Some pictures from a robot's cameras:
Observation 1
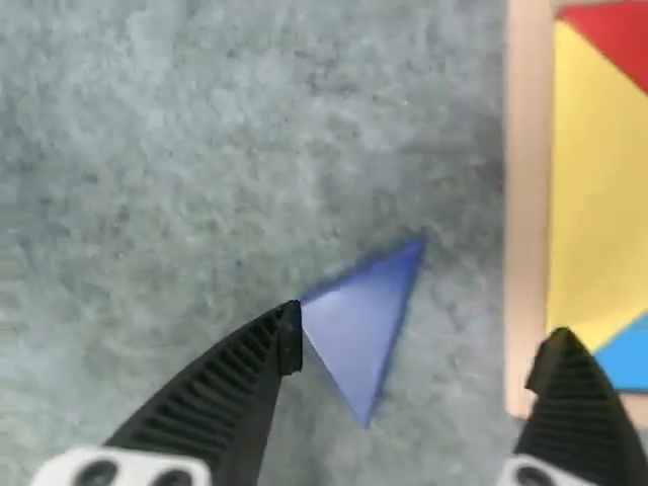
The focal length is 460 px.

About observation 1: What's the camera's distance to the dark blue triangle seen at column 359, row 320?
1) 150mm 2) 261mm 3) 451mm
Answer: 1
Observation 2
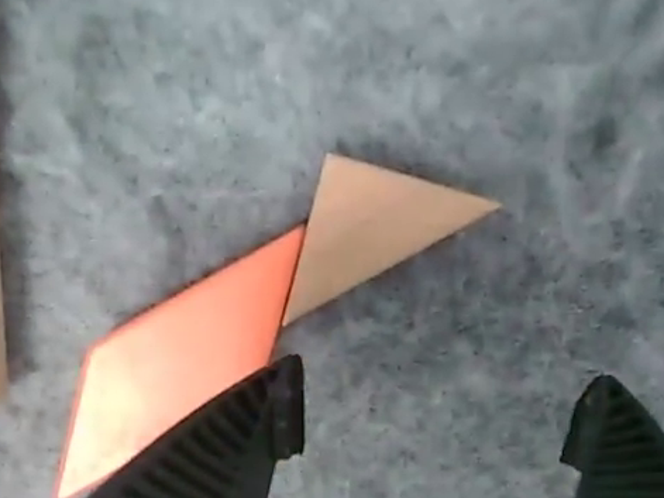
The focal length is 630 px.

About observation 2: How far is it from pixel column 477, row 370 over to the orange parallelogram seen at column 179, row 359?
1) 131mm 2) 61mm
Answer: 2
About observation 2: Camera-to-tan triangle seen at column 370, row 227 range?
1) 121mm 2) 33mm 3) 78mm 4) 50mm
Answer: 1
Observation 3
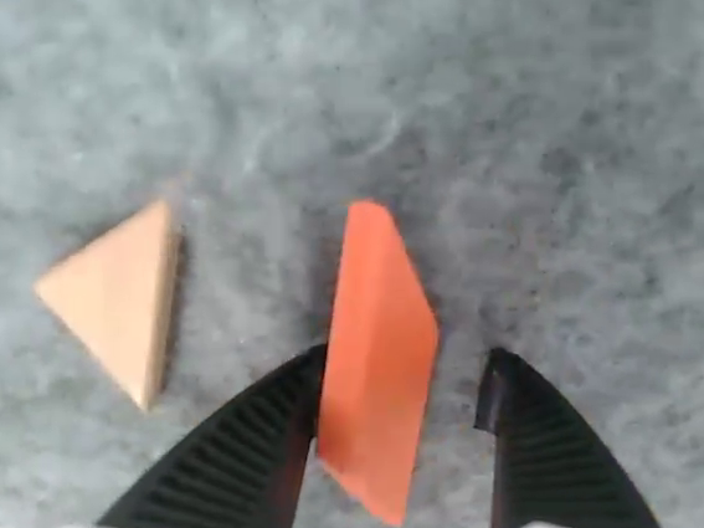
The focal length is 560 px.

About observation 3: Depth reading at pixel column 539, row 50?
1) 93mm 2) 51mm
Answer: 1
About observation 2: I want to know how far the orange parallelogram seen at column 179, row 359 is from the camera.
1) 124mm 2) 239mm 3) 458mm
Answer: 1
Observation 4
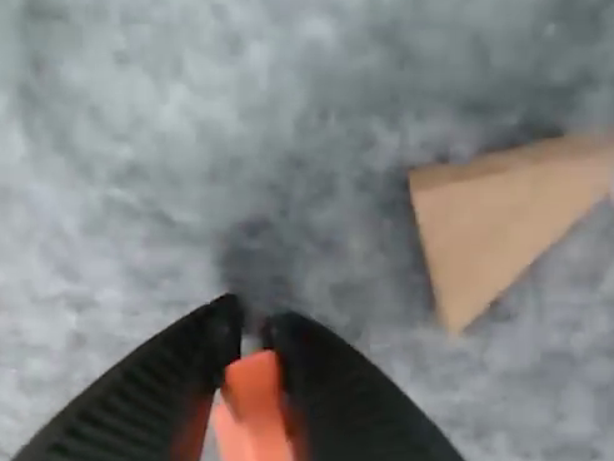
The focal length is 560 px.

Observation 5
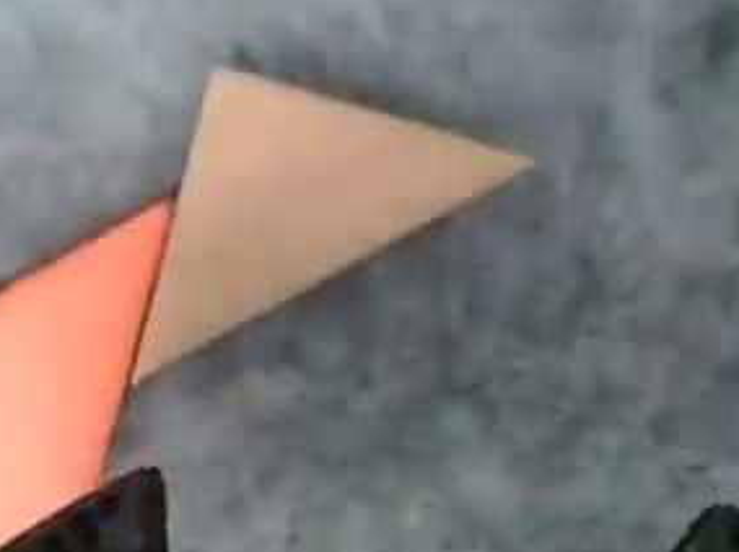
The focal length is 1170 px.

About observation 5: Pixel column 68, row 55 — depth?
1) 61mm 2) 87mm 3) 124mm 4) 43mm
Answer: 3
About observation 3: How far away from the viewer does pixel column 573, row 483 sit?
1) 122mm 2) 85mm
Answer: 2
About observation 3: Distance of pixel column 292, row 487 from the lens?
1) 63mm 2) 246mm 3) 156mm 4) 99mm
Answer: 4
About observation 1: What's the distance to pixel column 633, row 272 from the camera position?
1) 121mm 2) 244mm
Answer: 1
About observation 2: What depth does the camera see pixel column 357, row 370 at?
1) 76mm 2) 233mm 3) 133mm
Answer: 3
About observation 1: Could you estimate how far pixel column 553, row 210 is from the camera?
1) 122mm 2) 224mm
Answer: 1
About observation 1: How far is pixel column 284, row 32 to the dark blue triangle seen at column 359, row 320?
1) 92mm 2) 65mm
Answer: 1
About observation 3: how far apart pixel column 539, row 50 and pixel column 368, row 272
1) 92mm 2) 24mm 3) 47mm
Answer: 3
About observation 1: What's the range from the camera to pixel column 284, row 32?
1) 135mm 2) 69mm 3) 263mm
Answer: 1
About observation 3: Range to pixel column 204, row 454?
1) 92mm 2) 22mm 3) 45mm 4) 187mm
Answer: 1
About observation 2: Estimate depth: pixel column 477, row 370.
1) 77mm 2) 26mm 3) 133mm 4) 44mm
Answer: 3
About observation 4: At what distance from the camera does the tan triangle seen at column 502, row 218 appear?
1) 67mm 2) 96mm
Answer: 2
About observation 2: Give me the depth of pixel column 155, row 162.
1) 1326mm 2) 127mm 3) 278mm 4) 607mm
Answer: 2
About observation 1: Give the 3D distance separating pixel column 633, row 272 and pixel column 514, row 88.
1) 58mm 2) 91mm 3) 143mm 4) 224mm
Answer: 1
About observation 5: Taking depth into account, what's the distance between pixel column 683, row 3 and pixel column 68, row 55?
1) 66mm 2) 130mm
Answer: 1
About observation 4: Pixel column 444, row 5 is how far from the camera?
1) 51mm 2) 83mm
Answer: 2
